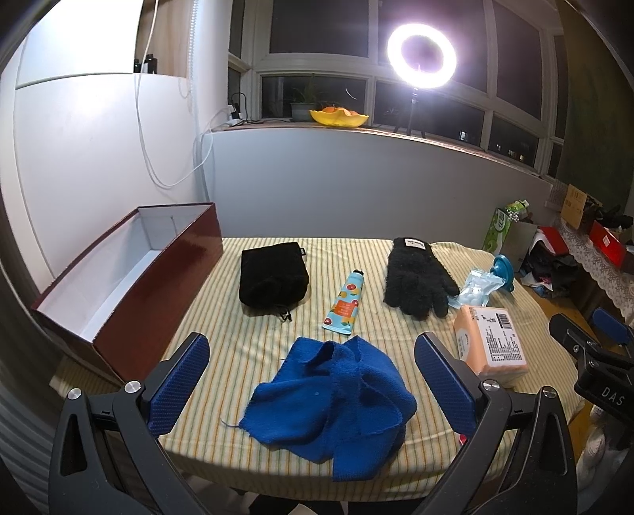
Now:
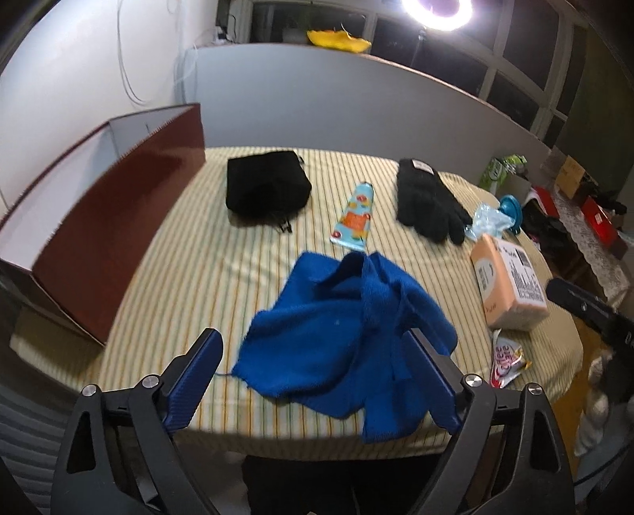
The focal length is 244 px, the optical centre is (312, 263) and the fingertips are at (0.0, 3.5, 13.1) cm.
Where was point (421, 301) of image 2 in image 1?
[376, 379]
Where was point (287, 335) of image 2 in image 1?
[280, 401]
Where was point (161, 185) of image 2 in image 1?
[187, 274]
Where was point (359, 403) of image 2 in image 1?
[330, 451]
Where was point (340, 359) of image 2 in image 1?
[316, 420]
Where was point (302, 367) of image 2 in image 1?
[289, 424]
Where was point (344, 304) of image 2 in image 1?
[323, 380]
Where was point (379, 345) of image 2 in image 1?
[345, 410]
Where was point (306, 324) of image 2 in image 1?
[295, 393]
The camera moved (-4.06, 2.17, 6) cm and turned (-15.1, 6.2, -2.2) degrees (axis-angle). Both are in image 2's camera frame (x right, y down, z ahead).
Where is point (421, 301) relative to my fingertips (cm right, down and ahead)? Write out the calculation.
Same point in image 1: (376, 379)
Lens distortion: significant, but it mostly cancels in the depth
Without the rotation = (376, 379) rotated by (15.1, -6.2, 2.2) degrees = (341, 308)
Disparity in x = 341 − 421 = -80 px
Pixels from centre = 341 − 312 = 29 px
Depth = (focal length × move right − pixels from centre × move ahead) / disparity = (244 × (-4.06) − 29 × 6) / (-80) = (-990.64 − 174) / (-80) = -1164.64 / (-80) = 14.6 cm
Right of the camera ≈ 7.0 cm
Down from the camera ≈ 2.4 cm
Offset = (right, down, depth) − fingertips = (7.0, 2.4, 14.6) − (0.0, 3.5, 13.1) = (7.0, -1.1, 1.5) cm
Between the fingers? no
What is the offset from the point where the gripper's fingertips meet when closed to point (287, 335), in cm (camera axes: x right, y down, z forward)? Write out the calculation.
Same point in image 1: (280, 401)
Lens distortion: too large to triangulate
Depth ≈ 17.0 cm
Right of the camera ≈ -1.8 cm
Down from the camera ≈ 5.2 cm
Offset = (right, down, depth) − fingertips = (-1.8, 5.2, 17.0) − (0.0, 3.5, 13.1) = (-1.8, 1.7, 3.9) cm
Between the fingers? no
